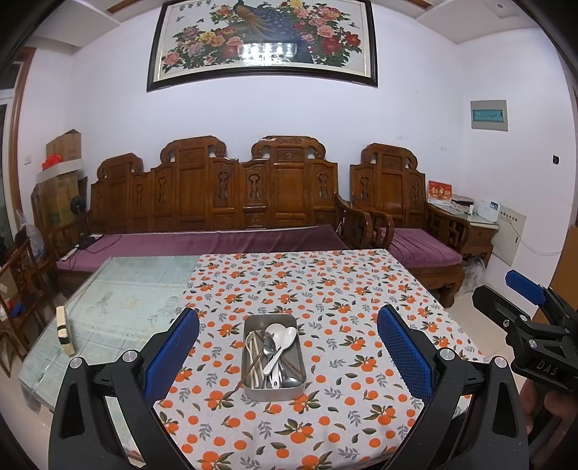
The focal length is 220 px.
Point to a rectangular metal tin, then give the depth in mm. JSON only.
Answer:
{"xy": [274, 392], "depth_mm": 338}

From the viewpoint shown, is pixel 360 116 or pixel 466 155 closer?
pixel 360 116

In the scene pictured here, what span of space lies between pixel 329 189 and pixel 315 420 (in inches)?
56.85

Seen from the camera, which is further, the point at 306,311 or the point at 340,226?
the point at 340,226

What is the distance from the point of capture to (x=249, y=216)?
1.518 metres

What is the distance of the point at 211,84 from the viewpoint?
123.9cm

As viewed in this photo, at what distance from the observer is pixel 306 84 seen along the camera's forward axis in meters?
1.307

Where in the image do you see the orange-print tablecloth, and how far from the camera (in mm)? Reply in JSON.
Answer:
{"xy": [325, 289], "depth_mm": 707}

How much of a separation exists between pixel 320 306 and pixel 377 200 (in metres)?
1.236

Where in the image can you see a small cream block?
[65, 334]

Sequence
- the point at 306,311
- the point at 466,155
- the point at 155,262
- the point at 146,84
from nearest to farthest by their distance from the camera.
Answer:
the point at 306,311
the point at 155,262
the point at 146,84
the point at 466,155

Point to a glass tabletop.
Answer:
(119, 300)

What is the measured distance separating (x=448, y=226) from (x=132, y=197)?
2411 mm

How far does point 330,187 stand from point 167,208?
1209mm

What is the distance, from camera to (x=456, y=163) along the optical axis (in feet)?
5.100

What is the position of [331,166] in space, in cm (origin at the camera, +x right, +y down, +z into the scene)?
(30.9, -57.3, 151.3)

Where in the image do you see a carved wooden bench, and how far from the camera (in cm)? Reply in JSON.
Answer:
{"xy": [217, 195], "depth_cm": 148.1}

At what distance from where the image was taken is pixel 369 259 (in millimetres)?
906

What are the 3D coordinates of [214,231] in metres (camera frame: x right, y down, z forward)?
(-0.507, -0.098, 1.456)

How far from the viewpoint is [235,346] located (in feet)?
1.581

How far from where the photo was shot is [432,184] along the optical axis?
158.0 centimetres

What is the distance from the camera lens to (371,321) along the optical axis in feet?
1.851
